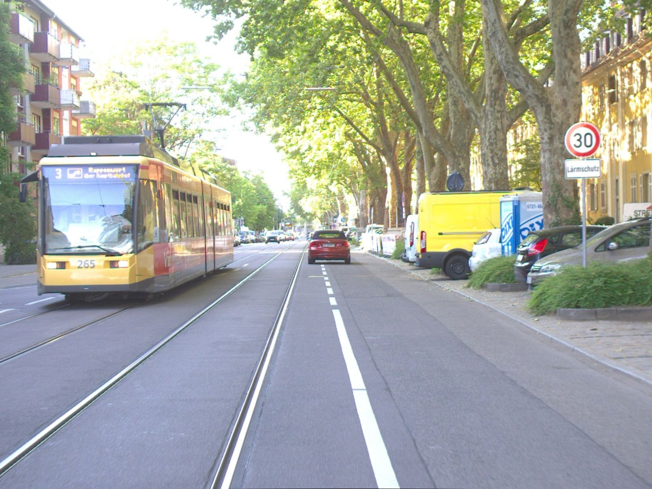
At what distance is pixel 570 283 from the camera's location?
75.5 ft

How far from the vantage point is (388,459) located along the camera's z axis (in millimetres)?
8987

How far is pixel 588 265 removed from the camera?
950 inches

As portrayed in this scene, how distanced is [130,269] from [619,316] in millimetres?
9984

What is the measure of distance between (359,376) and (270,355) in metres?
2.78

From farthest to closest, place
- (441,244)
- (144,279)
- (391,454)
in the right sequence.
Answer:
1. (441,244)
2. (144,279)
3. (391,454)

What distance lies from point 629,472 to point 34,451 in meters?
3.99

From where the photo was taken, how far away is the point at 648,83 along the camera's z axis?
7226cm

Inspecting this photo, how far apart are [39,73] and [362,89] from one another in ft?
60.4

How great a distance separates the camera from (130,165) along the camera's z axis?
91.3ft

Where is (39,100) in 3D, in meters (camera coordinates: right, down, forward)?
(-16.28, -8.12, 79.42)

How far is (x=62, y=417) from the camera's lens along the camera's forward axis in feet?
37.2

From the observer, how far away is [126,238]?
27.5 meters

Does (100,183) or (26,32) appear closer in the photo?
(100,183)

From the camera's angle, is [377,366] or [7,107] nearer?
[377,366]

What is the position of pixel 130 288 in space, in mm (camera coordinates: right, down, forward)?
(-3798, 844, 27118)

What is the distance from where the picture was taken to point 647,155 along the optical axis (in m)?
73.0

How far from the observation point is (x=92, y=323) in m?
22.4

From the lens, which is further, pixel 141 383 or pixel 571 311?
pixel 571 311

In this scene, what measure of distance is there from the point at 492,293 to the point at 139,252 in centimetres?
816

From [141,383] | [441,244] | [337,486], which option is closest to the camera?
[337,486]

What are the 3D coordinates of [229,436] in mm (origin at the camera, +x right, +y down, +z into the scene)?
(-696, 1380, 10116)

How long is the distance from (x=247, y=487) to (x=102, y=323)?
14668 mm
